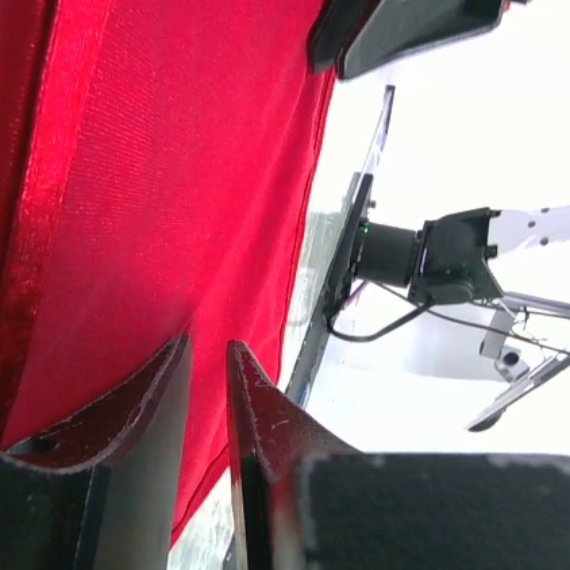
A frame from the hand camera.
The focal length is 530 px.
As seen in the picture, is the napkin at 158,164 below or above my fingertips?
Above.
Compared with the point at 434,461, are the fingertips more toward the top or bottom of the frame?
Top.
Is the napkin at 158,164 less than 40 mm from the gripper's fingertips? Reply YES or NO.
NO.
